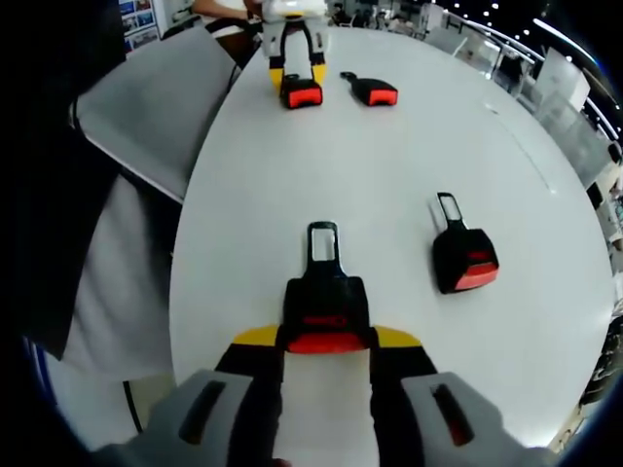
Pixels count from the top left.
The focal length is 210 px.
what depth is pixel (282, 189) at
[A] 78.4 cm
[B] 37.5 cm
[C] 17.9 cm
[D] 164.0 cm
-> [C] 17.9 cm
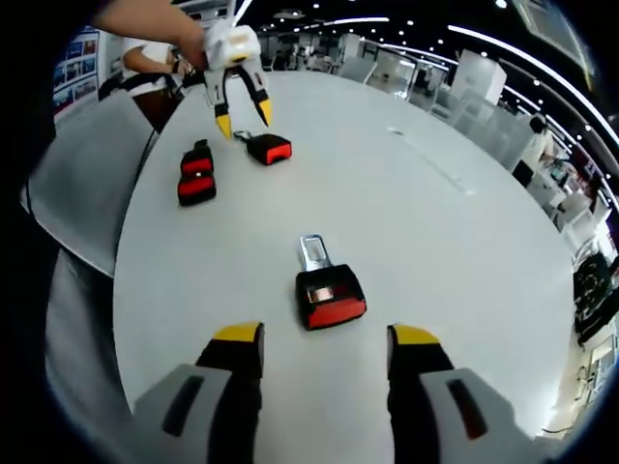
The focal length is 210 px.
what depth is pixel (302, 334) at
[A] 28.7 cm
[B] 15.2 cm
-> [B] 15.2 cm
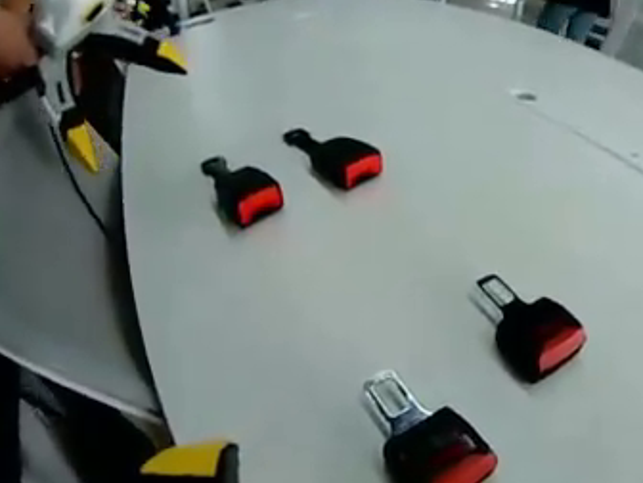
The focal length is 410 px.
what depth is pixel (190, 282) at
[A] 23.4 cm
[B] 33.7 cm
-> [B] 33.7 cm
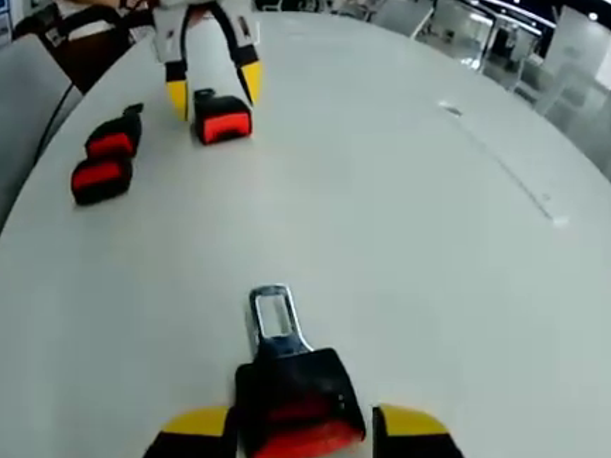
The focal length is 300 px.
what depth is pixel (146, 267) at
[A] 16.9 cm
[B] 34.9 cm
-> [A] 16.9 cm
